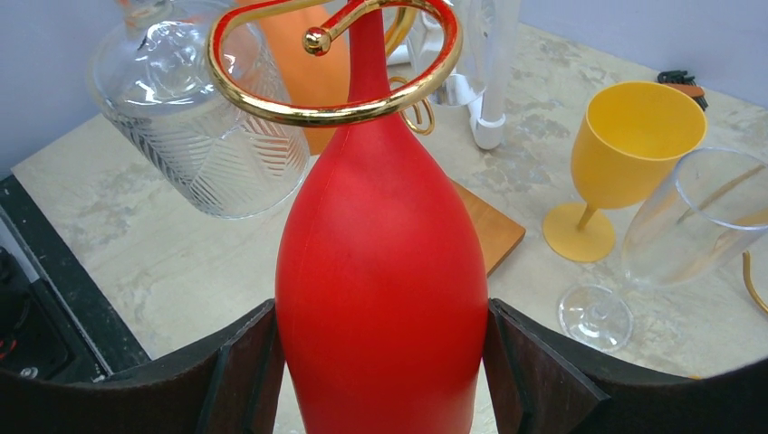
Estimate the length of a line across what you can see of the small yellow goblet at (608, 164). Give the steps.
True size ≈ 18.1 cm
Edge pixels: (546, 240), (672, 88)
Size in the image = √((672 − 546)² + (240 − 88)²) = 197 px
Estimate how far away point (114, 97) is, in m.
0.137
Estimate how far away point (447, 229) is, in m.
0.104
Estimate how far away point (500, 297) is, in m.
0.397
